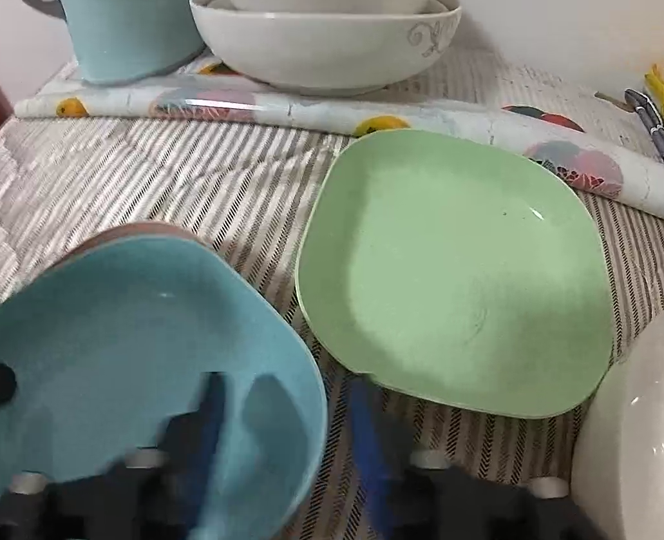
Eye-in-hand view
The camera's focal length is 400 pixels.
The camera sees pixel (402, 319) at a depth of 6.9in.
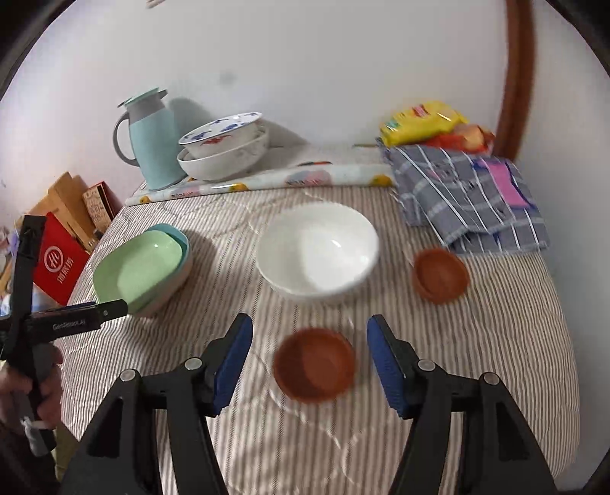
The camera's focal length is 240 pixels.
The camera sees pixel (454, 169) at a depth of 11.7in.
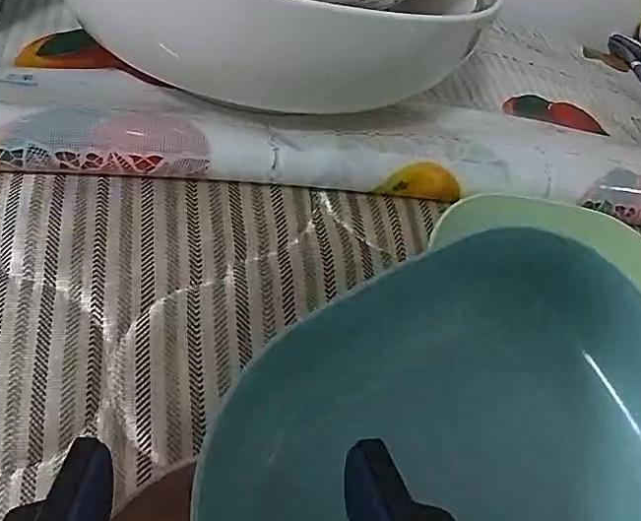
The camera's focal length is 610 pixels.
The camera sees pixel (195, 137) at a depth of 8.0in.
